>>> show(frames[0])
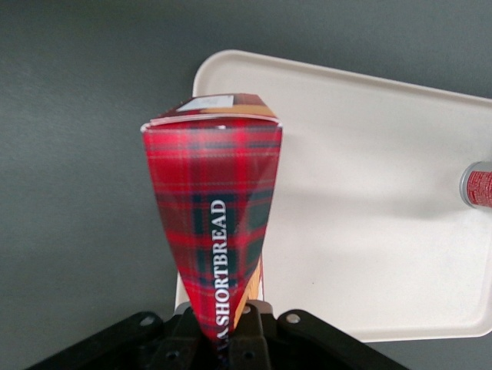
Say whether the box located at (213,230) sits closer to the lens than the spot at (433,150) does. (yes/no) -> Yes.
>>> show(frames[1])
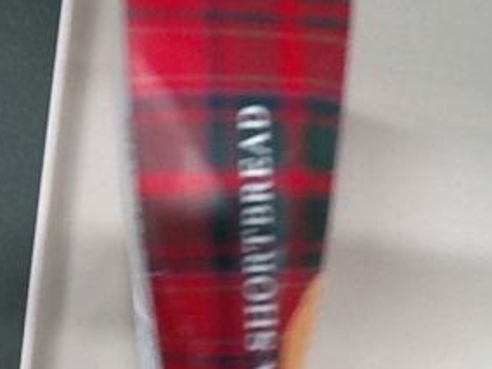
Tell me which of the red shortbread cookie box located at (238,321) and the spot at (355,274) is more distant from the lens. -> The spot at (355,274).
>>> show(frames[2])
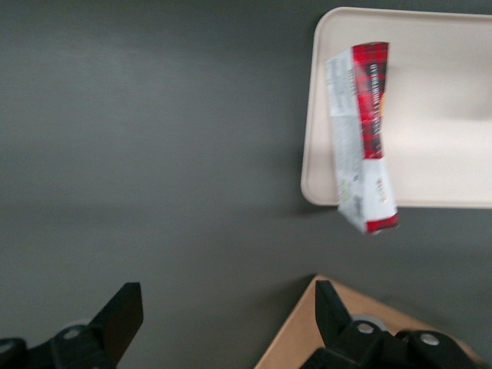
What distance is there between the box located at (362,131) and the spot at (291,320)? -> 33.8 centimetres.
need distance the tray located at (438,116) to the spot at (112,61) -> 45.8 centimetres.
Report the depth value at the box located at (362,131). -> 31.6 centimetres.
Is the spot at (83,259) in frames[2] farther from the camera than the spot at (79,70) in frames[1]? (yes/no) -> Yes.
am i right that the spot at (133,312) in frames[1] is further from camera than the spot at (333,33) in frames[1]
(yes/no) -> Yes.
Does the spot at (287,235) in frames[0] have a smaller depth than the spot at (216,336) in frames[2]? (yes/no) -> Yes.
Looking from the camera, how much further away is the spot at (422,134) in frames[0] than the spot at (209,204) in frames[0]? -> 22.8 centimetres.
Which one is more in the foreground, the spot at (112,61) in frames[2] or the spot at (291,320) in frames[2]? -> The spot at (112,61) in frames[2].
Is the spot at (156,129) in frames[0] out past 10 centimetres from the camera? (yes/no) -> No.
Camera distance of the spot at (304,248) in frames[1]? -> 10.5 centimetres.
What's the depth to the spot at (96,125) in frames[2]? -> 41.1 centimetres.
